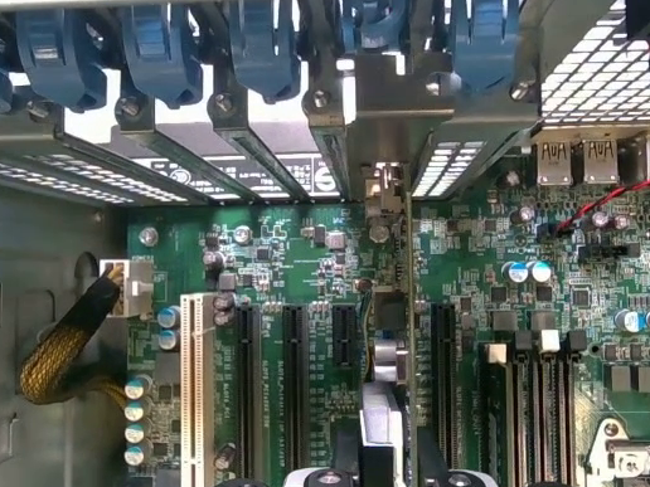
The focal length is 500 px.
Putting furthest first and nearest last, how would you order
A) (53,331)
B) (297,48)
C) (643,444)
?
(643,444), (53,331), (297,48)

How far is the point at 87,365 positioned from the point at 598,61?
7.77 inches

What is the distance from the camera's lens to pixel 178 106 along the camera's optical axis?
0.102m

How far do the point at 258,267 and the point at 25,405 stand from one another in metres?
0.097

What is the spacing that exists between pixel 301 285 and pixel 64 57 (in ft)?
0.443

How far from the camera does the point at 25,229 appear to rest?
0.170m

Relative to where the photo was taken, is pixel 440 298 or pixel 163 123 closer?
pixel 163 123

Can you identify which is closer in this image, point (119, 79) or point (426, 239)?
point (119, 79)

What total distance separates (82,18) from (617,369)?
0.212 m

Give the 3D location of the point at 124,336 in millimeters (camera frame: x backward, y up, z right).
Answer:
(-216, -40, -87)

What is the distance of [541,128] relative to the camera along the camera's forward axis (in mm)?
174

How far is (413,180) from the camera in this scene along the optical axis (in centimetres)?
15.9

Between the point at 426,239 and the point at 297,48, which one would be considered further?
the point at 426,239

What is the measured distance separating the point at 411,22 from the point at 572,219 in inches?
4.71

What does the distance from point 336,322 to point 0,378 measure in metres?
0.117

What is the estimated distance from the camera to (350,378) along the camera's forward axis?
0.209 metres

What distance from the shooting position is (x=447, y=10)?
0.305 feet

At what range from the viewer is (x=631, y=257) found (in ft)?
0.653

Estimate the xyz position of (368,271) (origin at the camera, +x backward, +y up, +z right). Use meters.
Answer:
(-0.211, -0.012, 0.019)

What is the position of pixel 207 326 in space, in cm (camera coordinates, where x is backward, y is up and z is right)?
(-20.6, -3.4, -4.9)

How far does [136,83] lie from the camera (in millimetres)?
97

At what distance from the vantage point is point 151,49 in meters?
0.092

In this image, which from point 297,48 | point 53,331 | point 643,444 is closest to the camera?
point 297,48
